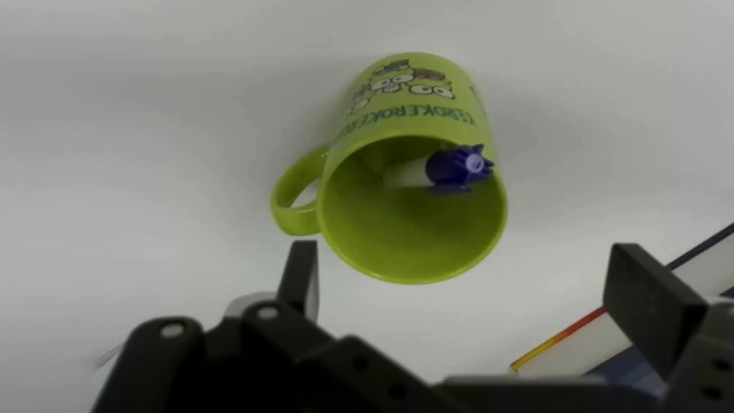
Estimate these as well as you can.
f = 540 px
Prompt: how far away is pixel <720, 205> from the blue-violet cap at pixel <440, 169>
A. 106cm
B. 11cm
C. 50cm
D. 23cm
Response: D

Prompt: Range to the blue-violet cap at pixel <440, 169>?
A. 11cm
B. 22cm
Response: B

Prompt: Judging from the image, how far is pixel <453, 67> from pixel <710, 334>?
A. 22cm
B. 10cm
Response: A

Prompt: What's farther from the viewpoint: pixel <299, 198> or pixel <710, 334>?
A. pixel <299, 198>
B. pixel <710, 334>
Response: A

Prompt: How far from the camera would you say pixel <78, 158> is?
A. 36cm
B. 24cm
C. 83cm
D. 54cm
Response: A

